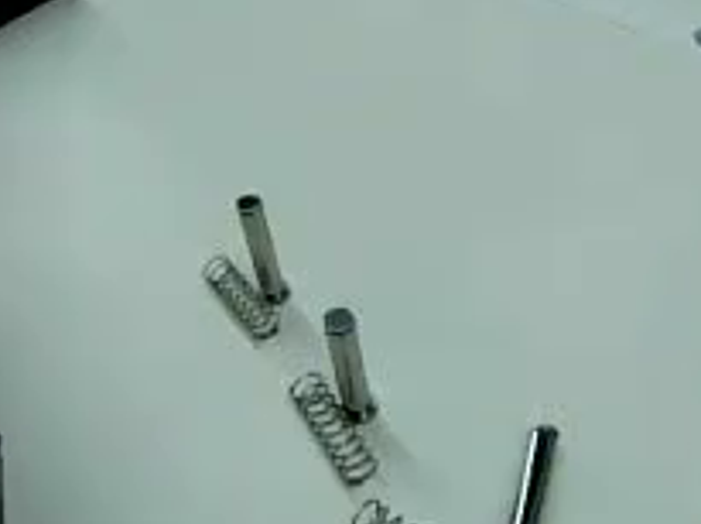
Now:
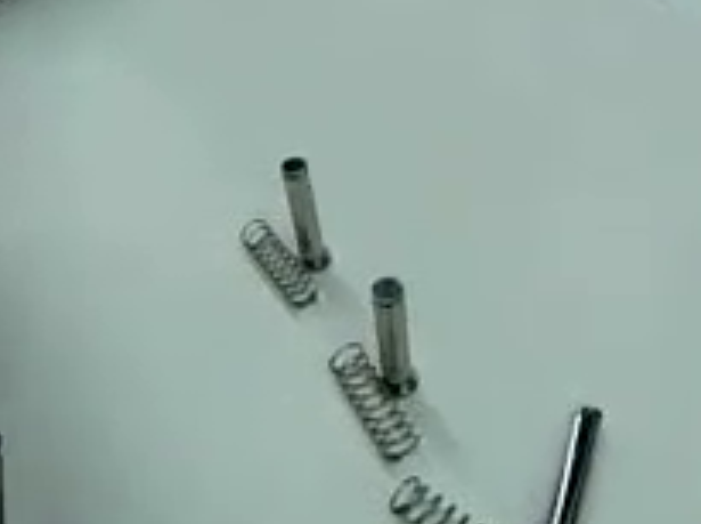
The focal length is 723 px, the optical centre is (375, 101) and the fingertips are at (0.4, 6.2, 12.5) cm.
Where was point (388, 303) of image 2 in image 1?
[341, 331]
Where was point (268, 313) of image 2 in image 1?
[232, 344]
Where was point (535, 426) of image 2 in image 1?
[493, 444]
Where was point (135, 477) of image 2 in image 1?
[110, 504]
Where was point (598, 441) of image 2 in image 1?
[555, 458]
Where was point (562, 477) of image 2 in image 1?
[519, 495]
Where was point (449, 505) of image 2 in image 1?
out of view
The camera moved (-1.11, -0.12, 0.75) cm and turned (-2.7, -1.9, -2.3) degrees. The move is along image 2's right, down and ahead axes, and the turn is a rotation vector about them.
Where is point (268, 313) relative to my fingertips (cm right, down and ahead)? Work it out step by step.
Same point in image 1: (232, 344)
Lens distortion: too large to triangulate
Estimated depth ~ 31.1 cm
Right of the camera ~ -4.8 cm
Down from the camera ~ 9.5 cm
From the fingertips = (right, down, depth) - fingertips = (-4.8, 9.5, 31.1) - (0.4, 6.2, 12.5) = (-5.2, 3.3, 18.6) cm
Between the fingers? no
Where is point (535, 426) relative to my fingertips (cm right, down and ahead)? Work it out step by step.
Same point in image 1: (493, 444)
Lens distortion: too large to triangulate
Estimated depth ~ 25.0 cm
Right of the camera ~ 6.0 cm
Down from the camera ~ 12.3 cm
From the fingertips = (right, down, depth) - fingertips = (6.0, 12.3, 25.0) - (0.4, 6.2, 12.5) = (5.6, 6.1, 12.5) cm
Between the fingers? no
